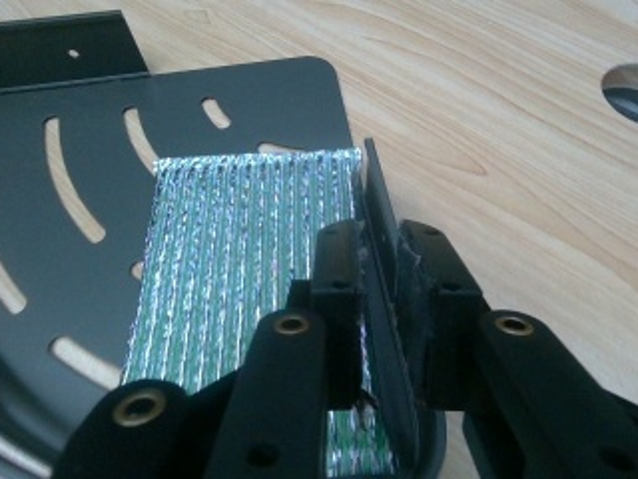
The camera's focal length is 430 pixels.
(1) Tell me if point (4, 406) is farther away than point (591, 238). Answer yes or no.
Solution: No
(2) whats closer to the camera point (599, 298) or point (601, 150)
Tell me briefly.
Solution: Point (599, 298) is closer.
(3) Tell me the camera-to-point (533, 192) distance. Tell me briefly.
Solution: Estimated at 0.198 m.
